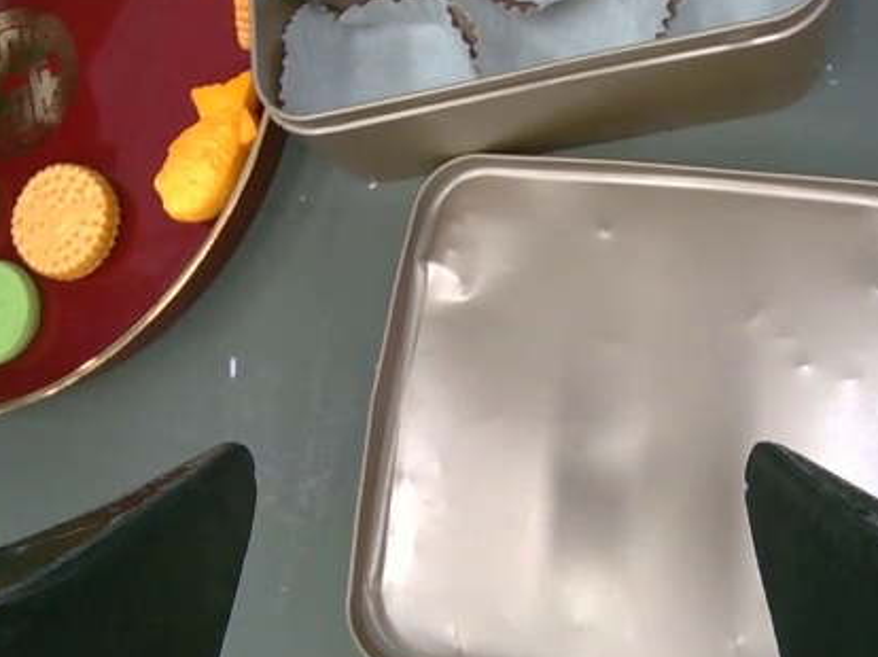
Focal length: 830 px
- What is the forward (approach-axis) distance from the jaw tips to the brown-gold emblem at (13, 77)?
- Approximately 24.7 cm.
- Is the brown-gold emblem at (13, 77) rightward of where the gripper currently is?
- no
